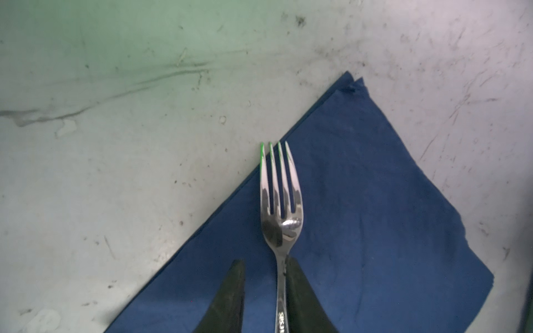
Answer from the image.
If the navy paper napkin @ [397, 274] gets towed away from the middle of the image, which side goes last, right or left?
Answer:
left
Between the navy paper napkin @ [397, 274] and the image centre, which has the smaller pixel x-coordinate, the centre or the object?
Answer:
the centre
